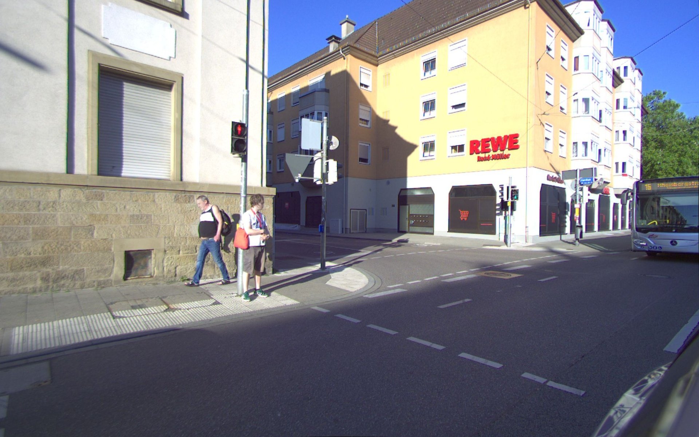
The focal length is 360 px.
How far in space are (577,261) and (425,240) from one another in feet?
30.0

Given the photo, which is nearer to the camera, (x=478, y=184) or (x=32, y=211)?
(x=32, y=211)

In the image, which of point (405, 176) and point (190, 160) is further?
point (405, 176)

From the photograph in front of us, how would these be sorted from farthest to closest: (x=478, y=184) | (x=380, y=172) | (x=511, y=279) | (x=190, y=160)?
1. (x=380, y=172)
2. (x=478, y=184)
3. (x=511, y=279)
4. (x=190, y=160)

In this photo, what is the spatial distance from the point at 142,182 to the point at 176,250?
142 centimetres

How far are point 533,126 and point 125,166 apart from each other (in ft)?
65.0

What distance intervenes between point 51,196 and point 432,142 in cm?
2421

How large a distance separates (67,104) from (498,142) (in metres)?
20.5

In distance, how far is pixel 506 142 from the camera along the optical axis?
820 inches

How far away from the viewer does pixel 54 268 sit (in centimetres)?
600

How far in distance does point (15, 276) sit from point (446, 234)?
71.3ft

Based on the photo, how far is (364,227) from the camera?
28.0 metres

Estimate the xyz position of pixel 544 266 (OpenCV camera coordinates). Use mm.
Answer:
(5837, 1459, 10587)

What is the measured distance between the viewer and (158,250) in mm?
7059

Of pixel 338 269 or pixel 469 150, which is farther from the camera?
pixel 469 150

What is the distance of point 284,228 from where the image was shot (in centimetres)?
3204

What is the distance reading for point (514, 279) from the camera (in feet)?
27.5

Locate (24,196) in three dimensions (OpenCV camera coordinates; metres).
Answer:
(-5.09, -0.27, 5.75)

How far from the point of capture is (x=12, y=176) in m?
5.61

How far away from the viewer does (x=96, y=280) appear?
21.0 feet

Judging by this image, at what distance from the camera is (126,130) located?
6.93m

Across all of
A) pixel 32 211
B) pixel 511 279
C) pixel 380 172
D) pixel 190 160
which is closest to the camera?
pixel 32 211

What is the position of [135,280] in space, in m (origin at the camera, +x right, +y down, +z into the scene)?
(-3.92, 1.19, 6.79)
